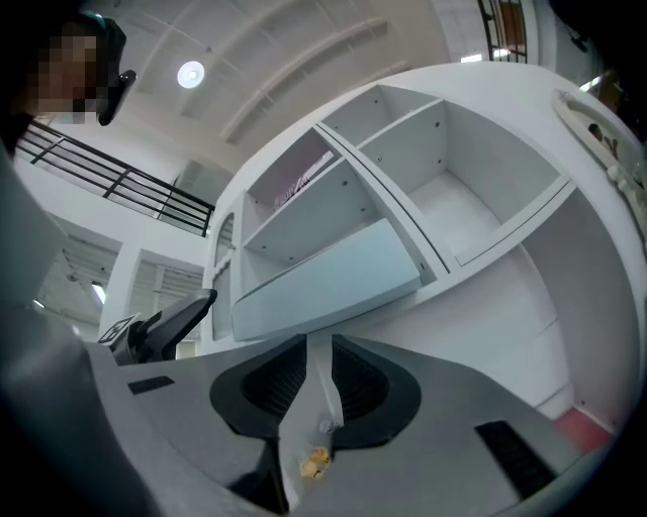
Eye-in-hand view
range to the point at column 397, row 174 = 37.0 centimeters
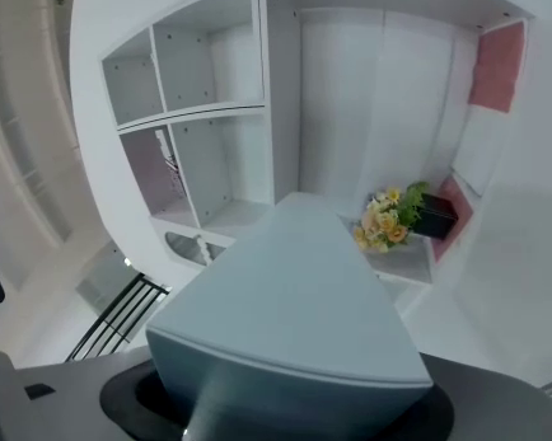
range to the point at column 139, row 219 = 143.7 centimeters
